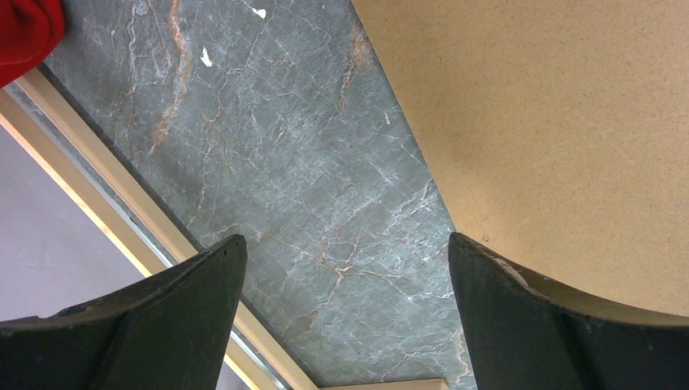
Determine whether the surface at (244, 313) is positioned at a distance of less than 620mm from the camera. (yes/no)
yes

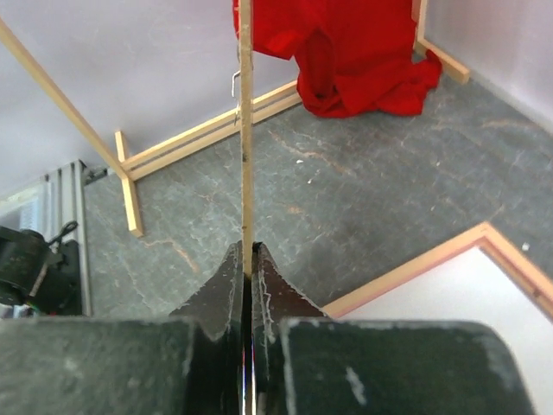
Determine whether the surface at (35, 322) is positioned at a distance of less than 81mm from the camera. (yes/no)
yes

